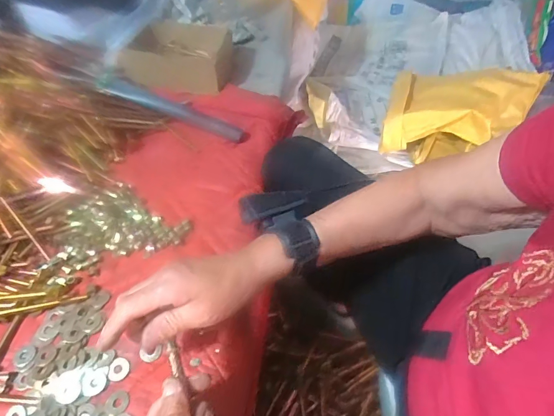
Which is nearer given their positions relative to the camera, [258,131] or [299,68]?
[258,131]

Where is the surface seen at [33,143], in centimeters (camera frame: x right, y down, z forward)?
(-35.2, -9.3, 52.4)

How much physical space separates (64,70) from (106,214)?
244mm

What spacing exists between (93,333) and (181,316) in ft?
0.504

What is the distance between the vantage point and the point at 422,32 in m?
1.378

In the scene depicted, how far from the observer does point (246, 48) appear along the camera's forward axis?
82.2cm

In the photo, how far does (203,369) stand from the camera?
368 millimetres

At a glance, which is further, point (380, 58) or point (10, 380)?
point (380, 58)

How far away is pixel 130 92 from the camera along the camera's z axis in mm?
564

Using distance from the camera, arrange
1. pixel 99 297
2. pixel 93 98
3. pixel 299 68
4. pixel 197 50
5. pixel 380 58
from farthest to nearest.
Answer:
pixel 380 58 → pixel 299 68 → pixel 197 50 → pixel 93 98 → pixel 99 297

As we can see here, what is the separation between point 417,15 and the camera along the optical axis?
1.374 m

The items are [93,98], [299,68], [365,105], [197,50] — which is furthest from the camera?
[365,105]

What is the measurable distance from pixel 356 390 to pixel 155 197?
0.483 meters

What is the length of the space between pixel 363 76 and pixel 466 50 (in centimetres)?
40.9

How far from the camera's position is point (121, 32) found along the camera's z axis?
0.770 meters

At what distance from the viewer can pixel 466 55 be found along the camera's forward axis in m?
1.454

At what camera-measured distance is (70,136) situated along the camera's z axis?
54.5cm

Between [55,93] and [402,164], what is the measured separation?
3.274 ft

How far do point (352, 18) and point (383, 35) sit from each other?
417 millimetres

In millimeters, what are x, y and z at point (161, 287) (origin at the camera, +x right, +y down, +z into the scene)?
(-96, 66, 302)

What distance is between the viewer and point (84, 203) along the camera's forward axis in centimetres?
51.2

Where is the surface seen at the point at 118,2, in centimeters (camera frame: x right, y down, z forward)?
(-32.1, -41.5, 73.4)
